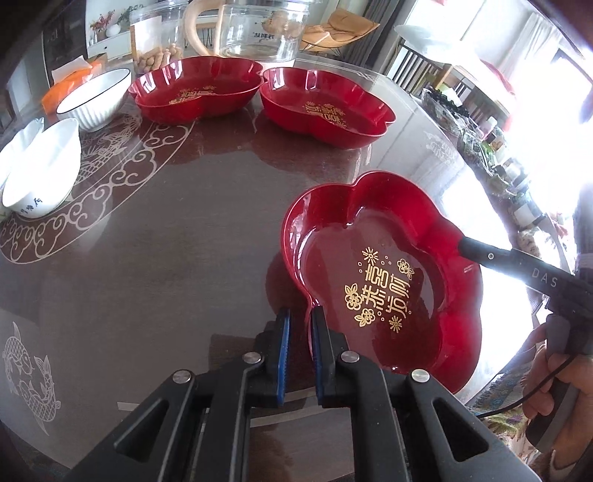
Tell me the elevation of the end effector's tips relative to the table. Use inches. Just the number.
0.7
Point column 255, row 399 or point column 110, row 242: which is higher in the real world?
point column 255, row 399
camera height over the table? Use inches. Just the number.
5.8
